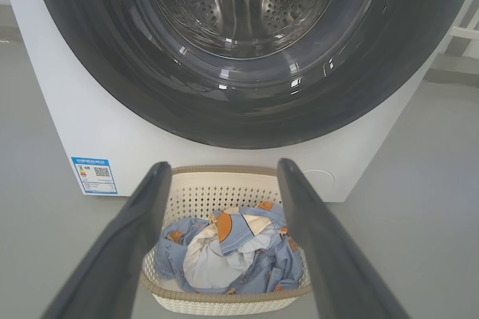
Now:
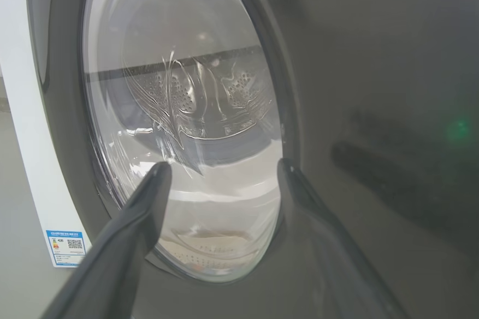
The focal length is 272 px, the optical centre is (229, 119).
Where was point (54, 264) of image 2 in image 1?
[84, 192]
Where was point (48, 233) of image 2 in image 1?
[74, 160]
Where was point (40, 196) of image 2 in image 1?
[61, 122]
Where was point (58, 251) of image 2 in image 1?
[85, 179]
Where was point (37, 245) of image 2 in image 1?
[66, 173]
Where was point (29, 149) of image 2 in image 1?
[43, 69]
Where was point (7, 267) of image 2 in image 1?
[38, 193]
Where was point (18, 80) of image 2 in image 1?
out of view
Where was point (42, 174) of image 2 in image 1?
[60, 98]
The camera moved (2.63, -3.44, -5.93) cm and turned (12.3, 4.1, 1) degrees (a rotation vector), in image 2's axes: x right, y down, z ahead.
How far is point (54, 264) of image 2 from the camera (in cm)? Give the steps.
Same point in image 1: (84, 192)
Lens distortion: too large to triangulate
Estimated depth ≈ 54.2 cm
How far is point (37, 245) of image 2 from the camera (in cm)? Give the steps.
Same point in image 1: (66, 173)
Lens distortion: too large to triangulate
Estimated depth ≈ 60.2 cm
